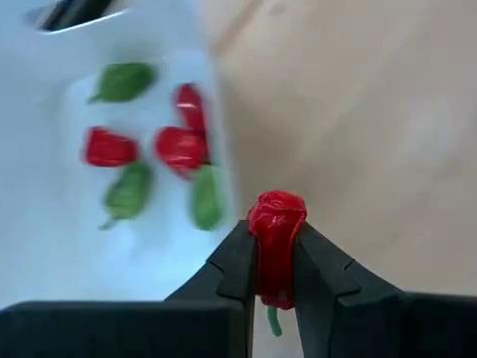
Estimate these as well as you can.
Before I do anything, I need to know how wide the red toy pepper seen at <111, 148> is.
2.2 centimeters.
